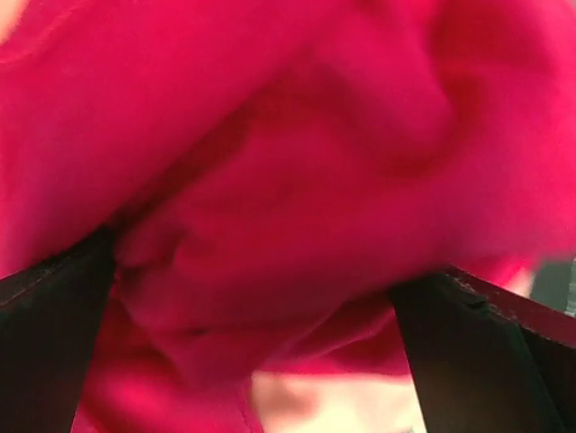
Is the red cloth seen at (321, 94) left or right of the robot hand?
Confirmed: right.
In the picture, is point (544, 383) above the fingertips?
No.
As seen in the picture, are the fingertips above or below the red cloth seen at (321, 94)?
The fingertips appear below the red cloth seen at (321, 94) in the picture.
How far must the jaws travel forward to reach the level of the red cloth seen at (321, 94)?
1.1 centimetres in the pointing direction.
